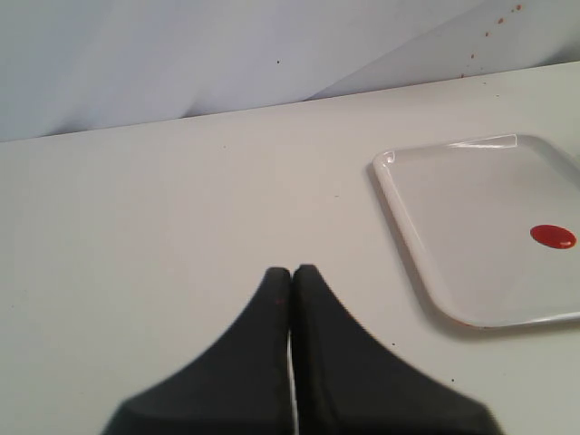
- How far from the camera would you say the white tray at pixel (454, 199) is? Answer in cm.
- 44.0cm
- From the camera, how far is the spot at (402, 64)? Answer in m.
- 0.676m
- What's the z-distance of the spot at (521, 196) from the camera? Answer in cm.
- 43.2cm
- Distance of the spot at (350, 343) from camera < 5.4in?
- yes
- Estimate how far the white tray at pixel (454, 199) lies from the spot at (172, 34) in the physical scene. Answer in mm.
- 435mm
